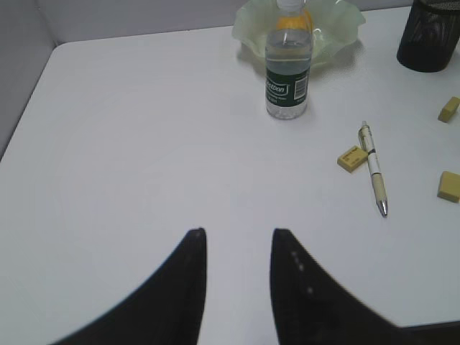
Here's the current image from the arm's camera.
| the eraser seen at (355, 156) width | 2.2 centimetres |
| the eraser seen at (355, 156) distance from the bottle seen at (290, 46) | 15.6 centimetres |
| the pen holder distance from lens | 51.0 centimetres |
